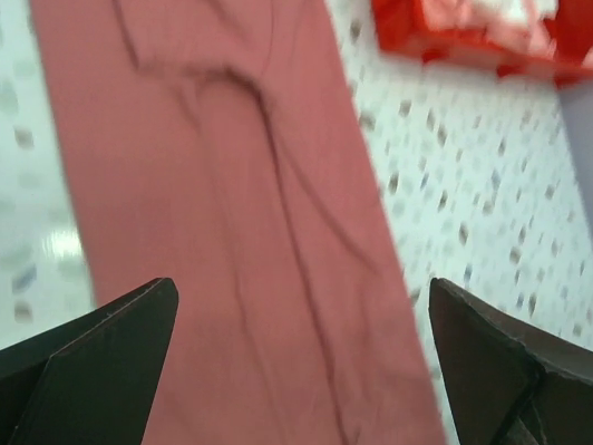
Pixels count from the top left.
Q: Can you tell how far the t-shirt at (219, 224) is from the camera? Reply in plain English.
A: That's 35.5 cm.
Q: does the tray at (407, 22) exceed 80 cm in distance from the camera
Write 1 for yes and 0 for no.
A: 0
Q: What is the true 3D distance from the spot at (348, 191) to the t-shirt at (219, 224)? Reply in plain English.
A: About 13.6 cm, straight-line.
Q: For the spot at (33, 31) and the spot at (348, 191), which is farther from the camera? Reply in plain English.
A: The spot at (348, 191), by depth.
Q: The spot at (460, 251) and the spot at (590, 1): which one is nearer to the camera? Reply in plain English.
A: The spot at (460, 251) is closer to the camera.
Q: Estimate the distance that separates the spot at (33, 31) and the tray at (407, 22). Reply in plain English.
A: approx 32.1 cm
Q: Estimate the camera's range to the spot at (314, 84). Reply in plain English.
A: That's 42.6 cm.
